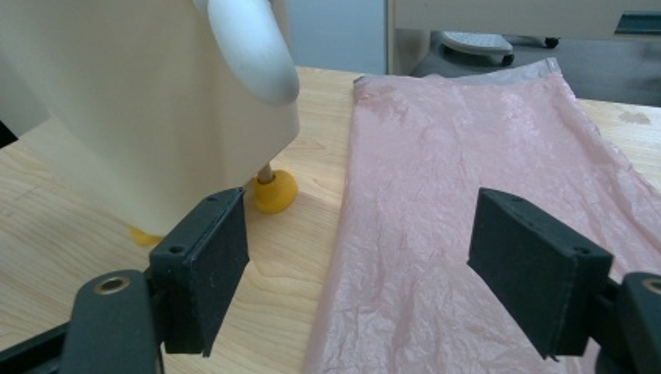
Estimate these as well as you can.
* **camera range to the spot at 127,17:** 0.13m
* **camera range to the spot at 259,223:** 0.29m
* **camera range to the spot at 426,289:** 0.23m
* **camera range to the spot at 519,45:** 1.91m
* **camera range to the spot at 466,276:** 0.23m
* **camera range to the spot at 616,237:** 0.24m
